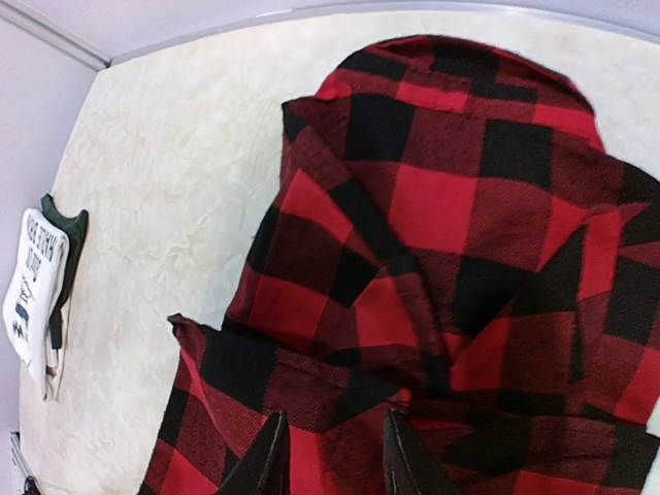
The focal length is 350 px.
Who's closer to the camera, the point at [405, 69] or the point at [373, 220]?
Answer: point at [373, 220]
At what distance from the camera does the point at [435, 469] appear? (in centimeters) Digits only.
Answer: 6.1
which is deeper the point at [227, 213] or the point at [80, 51]
Answer: point at [80, 51]
Tell me the distance from the viewpoint to the point at [28, 221]. (in centimeters) Digits only.
Answer: 40.7
Estimate the distance between the camera and the point at [433, 241]. (in centimeters) Digits only.
Answer: 15.6
